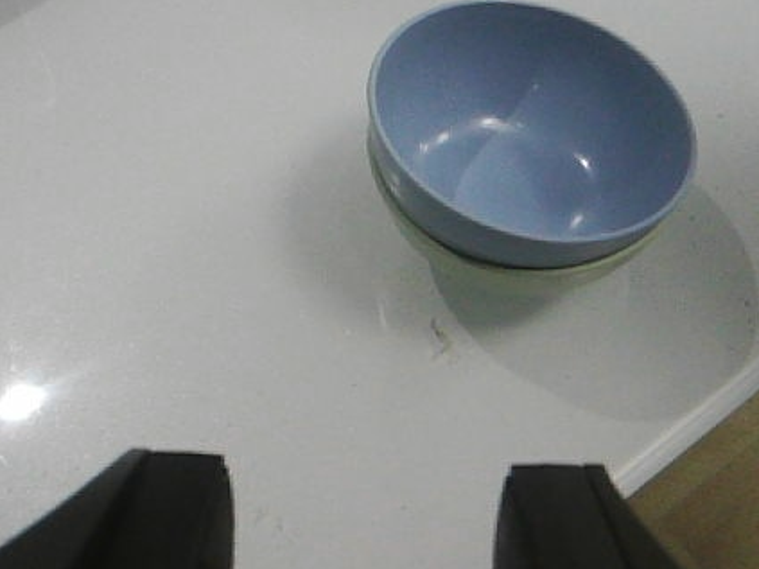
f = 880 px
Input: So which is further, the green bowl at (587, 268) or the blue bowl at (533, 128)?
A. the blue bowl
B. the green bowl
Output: A
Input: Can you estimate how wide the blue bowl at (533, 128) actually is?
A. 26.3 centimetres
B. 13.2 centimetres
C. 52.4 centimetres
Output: B
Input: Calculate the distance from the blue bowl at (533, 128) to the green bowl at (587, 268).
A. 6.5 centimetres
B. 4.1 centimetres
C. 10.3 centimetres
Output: C
